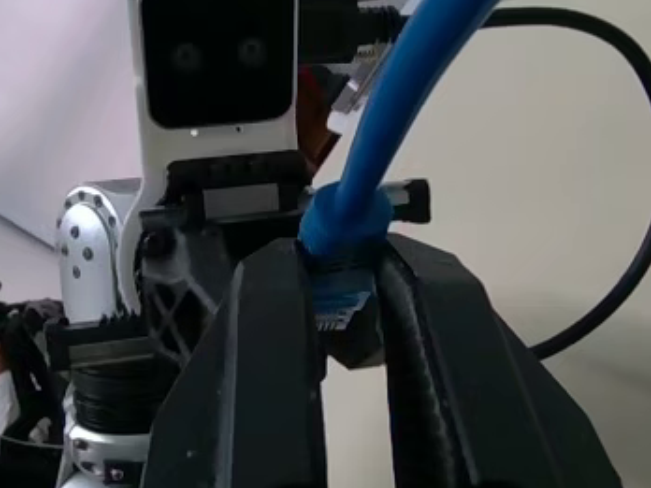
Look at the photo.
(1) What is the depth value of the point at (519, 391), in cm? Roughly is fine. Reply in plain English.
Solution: Relative to the camera, the point at (519, 391) sits at a depth of 7 cm.
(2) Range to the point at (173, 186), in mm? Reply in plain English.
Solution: From where the picture was taken, the point at (173, 186) is about 200 mm away.
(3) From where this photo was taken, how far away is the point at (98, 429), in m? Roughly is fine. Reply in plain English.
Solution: From the lens, the point at (98, 429) is about 0.31 m away.
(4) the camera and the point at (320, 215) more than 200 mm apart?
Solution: No
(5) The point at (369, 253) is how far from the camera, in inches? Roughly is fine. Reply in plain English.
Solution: The point at (369, 253) sits 4 in from the camera.
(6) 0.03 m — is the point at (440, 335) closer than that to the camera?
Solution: No
